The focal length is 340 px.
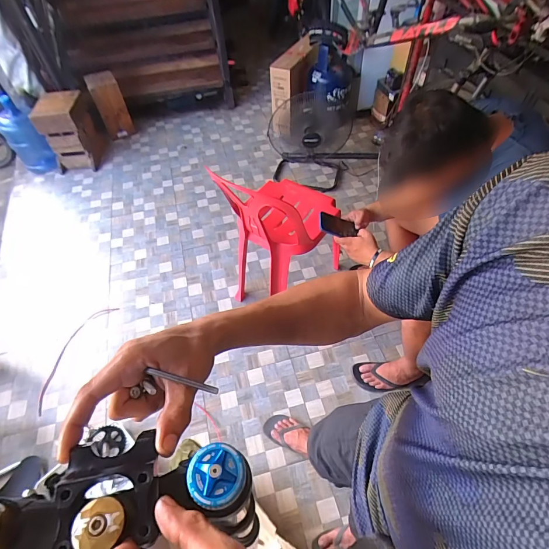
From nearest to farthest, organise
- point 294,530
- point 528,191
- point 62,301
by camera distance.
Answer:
point 528,191
point 294,530
point 62,301

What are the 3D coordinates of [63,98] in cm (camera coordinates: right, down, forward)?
(-141.4, -117.5, 230.8)

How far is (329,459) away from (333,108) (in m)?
2.336

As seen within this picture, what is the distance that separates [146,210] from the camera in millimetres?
2187

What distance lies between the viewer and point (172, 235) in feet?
6.642

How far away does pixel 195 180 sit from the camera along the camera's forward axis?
7.620ft

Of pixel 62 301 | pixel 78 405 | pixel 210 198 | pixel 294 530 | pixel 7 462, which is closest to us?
pixel 78 405

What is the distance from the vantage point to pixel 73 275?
192.4cm

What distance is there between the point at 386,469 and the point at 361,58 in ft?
8.801

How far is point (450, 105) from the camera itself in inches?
30.93

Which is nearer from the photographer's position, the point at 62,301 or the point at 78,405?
the point at 78,405

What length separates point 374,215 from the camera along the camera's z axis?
126.6cm

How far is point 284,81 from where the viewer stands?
236.1 centimetres

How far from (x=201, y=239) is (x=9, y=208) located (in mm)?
1427

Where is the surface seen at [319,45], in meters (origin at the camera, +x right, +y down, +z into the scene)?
(0.300, -1.533, 2.311)

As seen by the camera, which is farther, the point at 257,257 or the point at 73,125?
the point at 73,125

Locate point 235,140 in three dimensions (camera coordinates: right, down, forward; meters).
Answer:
(-0.302, -1.028, 2.643)

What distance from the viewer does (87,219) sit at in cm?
216.9

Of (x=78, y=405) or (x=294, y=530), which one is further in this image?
(x=294, y=530)

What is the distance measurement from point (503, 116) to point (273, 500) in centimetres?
136.7

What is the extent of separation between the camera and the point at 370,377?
1.427 m

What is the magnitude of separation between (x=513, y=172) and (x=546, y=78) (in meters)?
1.573

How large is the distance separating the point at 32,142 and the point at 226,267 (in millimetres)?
1684
